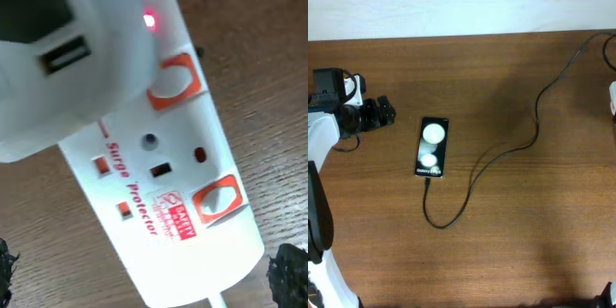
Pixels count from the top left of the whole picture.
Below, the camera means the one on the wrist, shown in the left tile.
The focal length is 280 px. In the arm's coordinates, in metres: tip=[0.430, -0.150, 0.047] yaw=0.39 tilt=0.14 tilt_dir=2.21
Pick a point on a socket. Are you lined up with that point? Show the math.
Socket: pixel (163, 172)
Where the gripper would land: (146, 214)
Error right in the picture ≈ 0.007 m
Error up in the picture ≈ 0.020 m
Picture right, in the arm's axes = (cos(yaw), sin(yaw)) = (cos(0.39), sin(0.39)) = (0.925, 0.380)
Picture up, in the arm's axes = (-sin(yaw), cos(yaw)) = (-0.380, 0.925)
Move = error right · picture right + error up · picture up = 0.007 · (0.925, 0.380) + 0.020 · (-0.380, 0.925) = (-0.001, 0.021) m
New position = tip + move = (0.430, -0.150) + (-0.001, 0.021) = (0.429, -0.129) m
Length of the move = √((-0.001)² + 0.021²) = 0.021 m
Lined up (within 0.02 m)? 0.021 ≥ 0.02, so no
